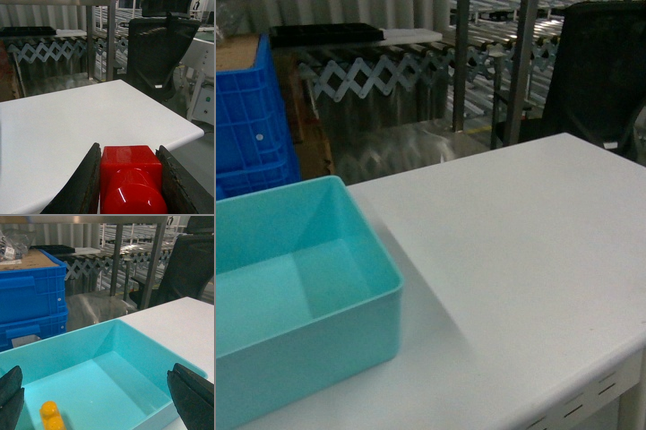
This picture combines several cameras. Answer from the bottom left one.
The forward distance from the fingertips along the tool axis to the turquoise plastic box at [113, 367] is 265 millimeters.
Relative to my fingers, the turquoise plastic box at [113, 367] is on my right.
